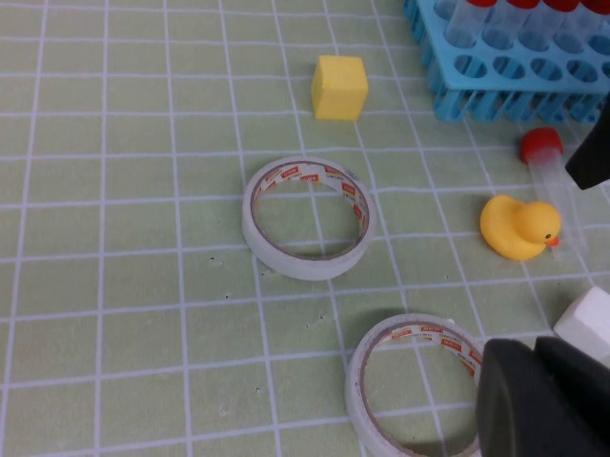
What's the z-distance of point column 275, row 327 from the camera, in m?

Roughly 0.384 meters.

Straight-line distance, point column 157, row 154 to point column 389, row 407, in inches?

They're about 9.9 inches apart.

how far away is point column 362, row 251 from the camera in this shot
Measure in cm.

Its depth is about 41.1 centimeters.

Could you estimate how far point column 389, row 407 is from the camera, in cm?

Close to 36.7 centimeters.

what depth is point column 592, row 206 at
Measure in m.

Maybe 0.494 meters.

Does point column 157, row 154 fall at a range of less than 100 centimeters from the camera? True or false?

True

